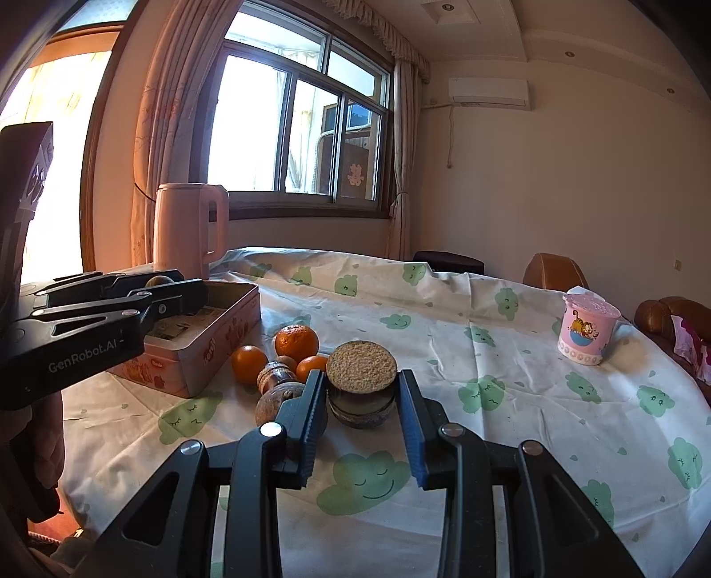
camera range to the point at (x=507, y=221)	2.09 m
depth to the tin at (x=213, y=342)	0.23 m
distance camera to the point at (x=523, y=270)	2.11 m
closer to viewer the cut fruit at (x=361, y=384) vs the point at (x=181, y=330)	the cut fruit at (x=361, y=384)
